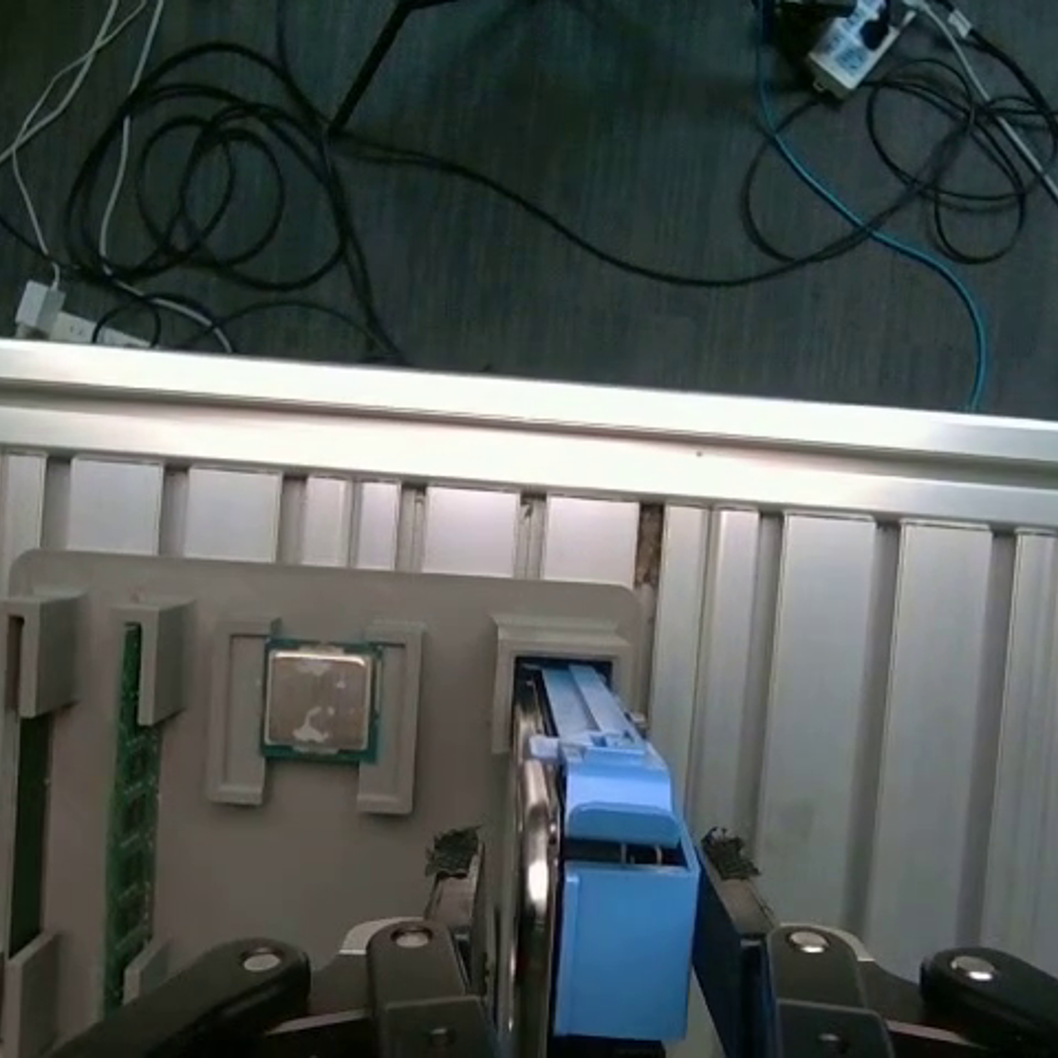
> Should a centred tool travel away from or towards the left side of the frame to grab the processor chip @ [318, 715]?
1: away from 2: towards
2
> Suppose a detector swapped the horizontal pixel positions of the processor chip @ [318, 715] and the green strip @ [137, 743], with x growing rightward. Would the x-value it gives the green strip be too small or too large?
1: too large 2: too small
1
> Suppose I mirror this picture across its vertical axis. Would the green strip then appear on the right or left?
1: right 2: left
1
